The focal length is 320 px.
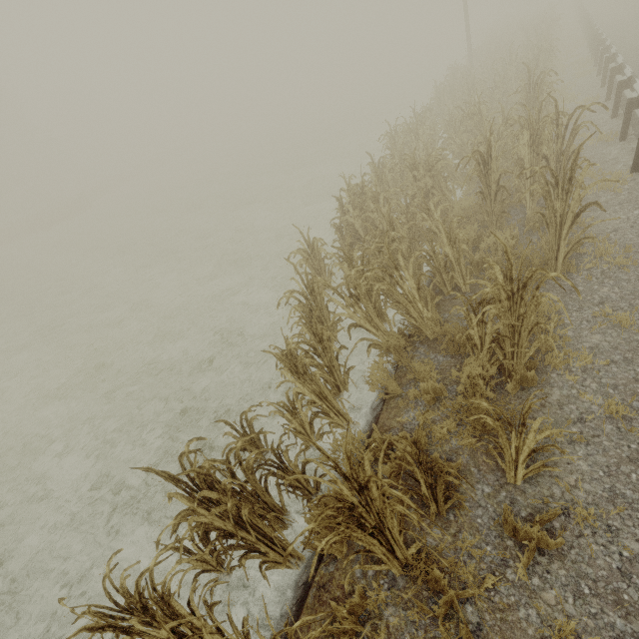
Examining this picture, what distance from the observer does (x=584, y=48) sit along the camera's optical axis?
17500 mm

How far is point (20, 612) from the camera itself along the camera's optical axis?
4301 mm

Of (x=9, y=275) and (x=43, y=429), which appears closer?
(x=43, y=429)

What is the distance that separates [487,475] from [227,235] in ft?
46.1

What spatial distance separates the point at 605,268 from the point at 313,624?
5.97 meters

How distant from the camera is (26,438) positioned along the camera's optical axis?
746cm

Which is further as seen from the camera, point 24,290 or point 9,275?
point 9,275

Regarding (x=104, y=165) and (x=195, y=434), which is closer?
(x=195, y=434)

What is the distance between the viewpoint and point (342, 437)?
136 inches

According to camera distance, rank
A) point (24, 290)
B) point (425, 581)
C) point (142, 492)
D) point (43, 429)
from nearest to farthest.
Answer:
point (425, 581), point (142, 492), point (43, 429), point (24, 290)

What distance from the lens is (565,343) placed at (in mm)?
4082

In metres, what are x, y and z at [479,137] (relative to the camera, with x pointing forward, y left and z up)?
(6.97, -3.50, 3.97)

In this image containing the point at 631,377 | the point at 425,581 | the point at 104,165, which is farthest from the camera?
the point at 104,165

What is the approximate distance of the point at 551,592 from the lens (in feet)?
8.12

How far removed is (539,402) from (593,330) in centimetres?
138

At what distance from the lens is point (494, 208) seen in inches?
237

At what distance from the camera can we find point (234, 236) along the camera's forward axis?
1424 cm

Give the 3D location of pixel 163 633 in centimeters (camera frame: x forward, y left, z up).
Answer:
(233, 114, -229)

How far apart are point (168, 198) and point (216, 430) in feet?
97.5

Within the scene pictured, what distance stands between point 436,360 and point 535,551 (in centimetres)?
235

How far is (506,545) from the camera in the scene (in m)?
2.77

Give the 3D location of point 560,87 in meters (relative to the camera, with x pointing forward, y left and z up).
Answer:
(13.23, -9.98, 9.61)
